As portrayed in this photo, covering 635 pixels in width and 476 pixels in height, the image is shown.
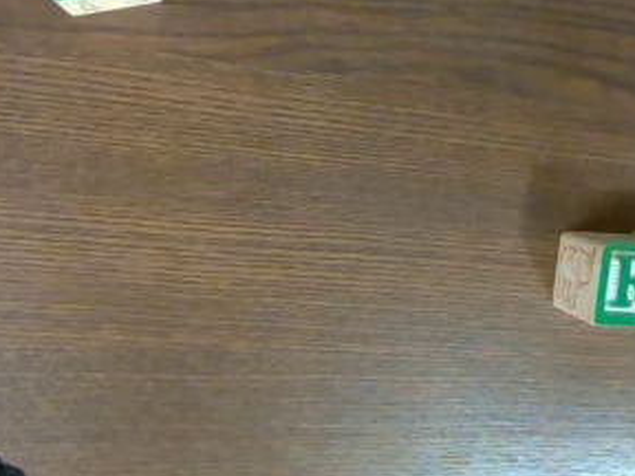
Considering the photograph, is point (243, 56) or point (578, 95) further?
point (578, 95)

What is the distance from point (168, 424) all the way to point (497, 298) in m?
0.129

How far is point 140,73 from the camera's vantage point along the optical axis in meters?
0.239

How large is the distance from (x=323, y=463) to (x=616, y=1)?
8.11 inches

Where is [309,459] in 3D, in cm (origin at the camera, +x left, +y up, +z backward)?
(0.2, -8.3, -26.9)

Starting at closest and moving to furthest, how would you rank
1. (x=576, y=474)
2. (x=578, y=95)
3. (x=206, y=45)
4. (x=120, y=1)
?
(x=120, y=1), (x=206, y=45), (x=578, y=95), (x=576, y=474)

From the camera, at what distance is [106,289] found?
0.248m

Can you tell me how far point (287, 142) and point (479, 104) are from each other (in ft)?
0.234

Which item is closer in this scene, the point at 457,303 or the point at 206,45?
the point at 206,45

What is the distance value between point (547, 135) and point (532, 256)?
0.046 metres

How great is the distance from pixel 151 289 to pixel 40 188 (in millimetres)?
48

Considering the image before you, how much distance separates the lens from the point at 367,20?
0.810 ft

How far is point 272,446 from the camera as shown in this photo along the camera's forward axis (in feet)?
0.872

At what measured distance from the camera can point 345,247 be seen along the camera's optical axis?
258 mm

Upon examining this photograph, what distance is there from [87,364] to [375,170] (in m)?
0.120

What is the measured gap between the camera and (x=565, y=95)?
0.860ft

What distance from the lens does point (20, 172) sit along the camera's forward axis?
238 millimetres

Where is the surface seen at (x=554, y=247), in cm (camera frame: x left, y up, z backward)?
(-9.2, -0.4, -27.1)

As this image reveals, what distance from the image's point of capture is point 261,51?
0.243 meters

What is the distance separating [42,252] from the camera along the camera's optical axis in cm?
24.3

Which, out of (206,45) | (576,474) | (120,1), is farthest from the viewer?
(576,474)

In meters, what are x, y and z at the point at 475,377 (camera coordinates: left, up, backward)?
(-0.062, -0.054, -0.274)

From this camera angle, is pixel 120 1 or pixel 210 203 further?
pixel 210 203
